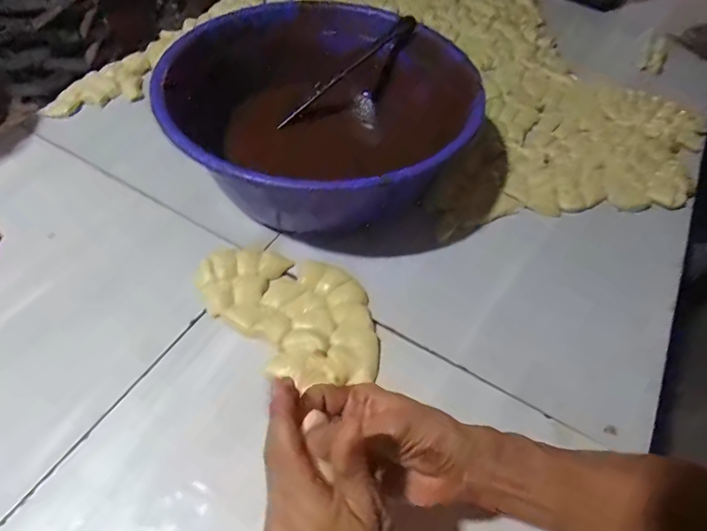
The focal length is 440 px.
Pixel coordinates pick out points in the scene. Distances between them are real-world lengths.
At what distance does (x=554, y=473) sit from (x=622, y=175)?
0.562 m

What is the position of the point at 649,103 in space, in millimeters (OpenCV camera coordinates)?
(554, -303, 829)

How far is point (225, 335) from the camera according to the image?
55.3 cm

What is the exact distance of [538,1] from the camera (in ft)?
3.814

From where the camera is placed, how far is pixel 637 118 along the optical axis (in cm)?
81.3

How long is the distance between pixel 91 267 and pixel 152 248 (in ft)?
0.316

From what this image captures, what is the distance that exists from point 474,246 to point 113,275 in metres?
0.559

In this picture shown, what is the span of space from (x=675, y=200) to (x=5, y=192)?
3.351 feet

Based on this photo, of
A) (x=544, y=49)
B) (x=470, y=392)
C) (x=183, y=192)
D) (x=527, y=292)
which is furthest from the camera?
(x=544, y=49)

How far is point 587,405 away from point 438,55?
1.742ft

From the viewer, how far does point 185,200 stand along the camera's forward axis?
0.796 metres

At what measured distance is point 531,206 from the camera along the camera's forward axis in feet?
2.169

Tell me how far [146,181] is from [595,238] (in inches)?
28.44

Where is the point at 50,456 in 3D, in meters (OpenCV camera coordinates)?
(-0.437, 0.275, 0.640)

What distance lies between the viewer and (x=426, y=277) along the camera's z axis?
597mm

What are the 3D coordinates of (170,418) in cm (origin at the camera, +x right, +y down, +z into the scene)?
(-21.7, 18.2, 52.7)

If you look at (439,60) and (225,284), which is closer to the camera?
(225,284)

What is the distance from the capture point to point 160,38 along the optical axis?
867 millimetres

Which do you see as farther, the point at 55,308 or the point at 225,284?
the point at 55,308

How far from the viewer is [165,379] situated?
535 millimetres

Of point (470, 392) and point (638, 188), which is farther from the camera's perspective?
point (638, 188)

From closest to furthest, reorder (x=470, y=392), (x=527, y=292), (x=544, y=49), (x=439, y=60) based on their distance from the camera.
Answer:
(x=470, y=392) < (x=527, y=292) < (x=439, y=60) < (x=544, y=49)

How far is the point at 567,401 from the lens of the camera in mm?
607
